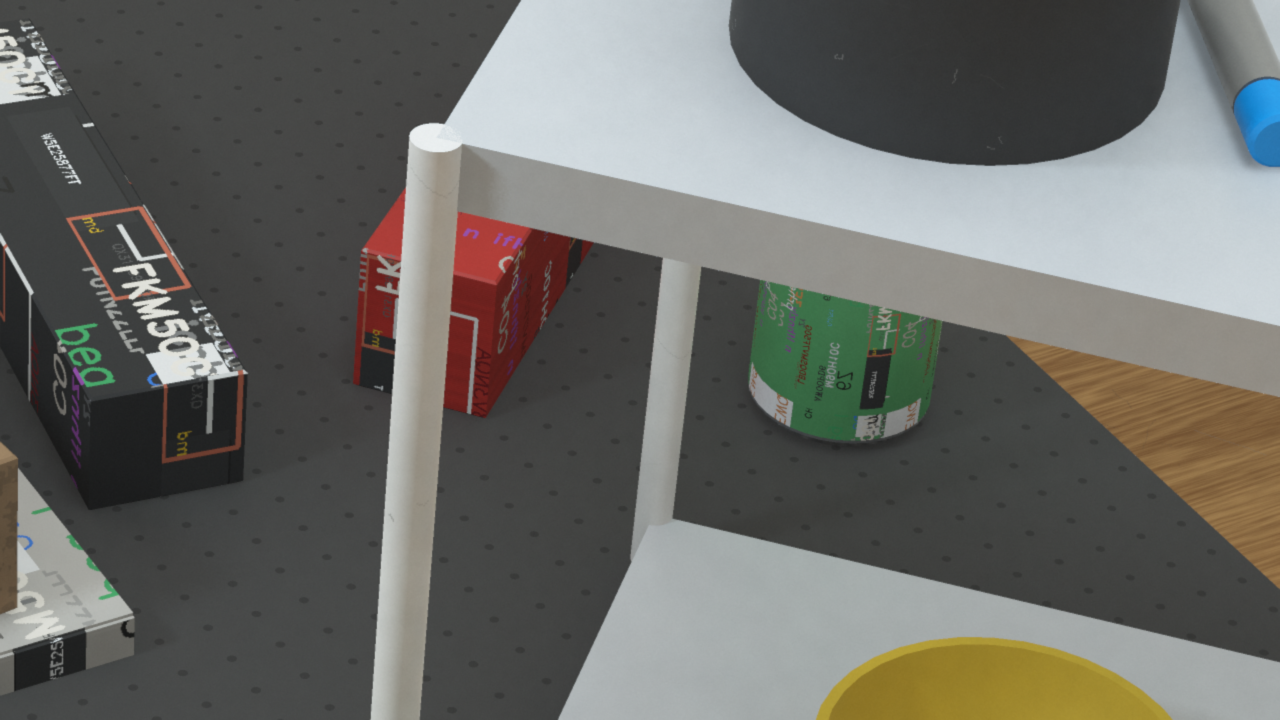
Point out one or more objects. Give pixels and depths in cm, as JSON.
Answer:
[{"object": "box", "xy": [103, 304], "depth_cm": 117.5}]

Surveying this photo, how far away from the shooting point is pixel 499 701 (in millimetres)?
1109

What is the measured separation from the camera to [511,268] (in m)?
1.197

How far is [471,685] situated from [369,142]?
26.6 centimetres

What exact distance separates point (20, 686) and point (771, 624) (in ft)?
0.645

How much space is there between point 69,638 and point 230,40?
0.325 m

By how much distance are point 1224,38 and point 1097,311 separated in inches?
3.31

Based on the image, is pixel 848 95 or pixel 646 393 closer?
pixel 848 95

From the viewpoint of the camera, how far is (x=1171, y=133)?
2.728 feet

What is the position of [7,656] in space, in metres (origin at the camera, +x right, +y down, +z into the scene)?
(-0.162, 0.076, 1.088)

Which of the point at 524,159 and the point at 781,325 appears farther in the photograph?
the point at 781,325

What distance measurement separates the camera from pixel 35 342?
3.875 feet

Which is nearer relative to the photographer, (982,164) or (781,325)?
(982,164)

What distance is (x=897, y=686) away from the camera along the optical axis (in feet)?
3.504

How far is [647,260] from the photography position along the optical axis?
1.286 meters

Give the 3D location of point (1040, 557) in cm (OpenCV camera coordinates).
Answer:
(11.1, 5.5, 118.1)

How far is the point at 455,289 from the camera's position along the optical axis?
1190mm

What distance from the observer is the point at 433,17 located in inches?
54.84
